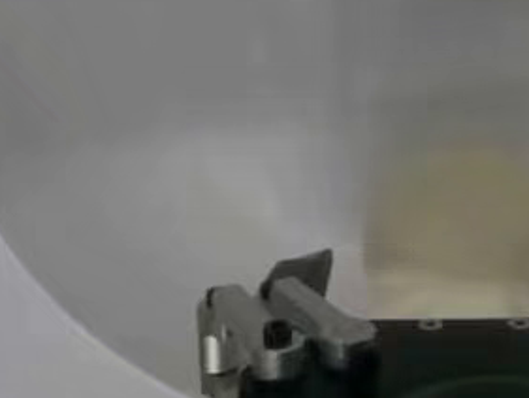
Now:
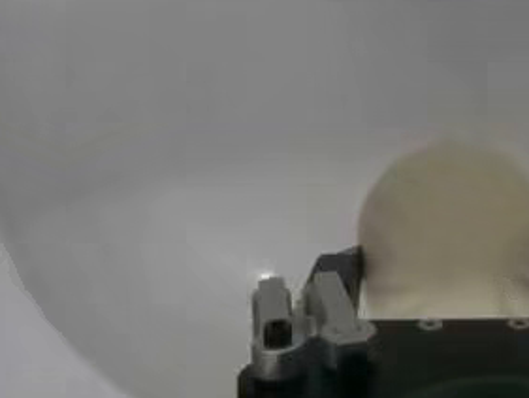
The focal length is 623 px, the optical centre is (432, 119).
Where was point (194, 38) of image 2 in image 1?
out of view
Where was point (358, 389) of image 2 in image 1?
on the gripper
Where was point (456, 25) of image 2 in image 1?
out of view
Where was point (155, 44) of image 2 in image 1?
out of view
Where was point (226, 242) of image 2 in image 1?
[242, 162]
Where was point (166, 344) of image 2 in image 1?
[162, 283]
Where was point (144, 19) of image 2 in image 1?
out of view
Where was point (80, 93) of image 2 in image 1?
out of view
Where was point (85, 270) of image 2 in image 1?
[61, 185]
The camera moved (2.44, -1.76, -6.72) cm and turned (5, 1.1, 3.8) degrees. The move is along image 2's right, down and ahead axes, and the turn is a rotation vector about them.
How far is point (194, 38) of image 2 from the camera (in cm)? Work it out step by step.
In image 1: out of view, so can't triangulate
Depth by eye ≈ 28.8 cm
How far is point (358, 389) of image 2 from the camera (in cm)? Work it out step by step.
In image 1: it moves with the camera, so can't triangulate
Depth by eye ≈ 14.0 cm
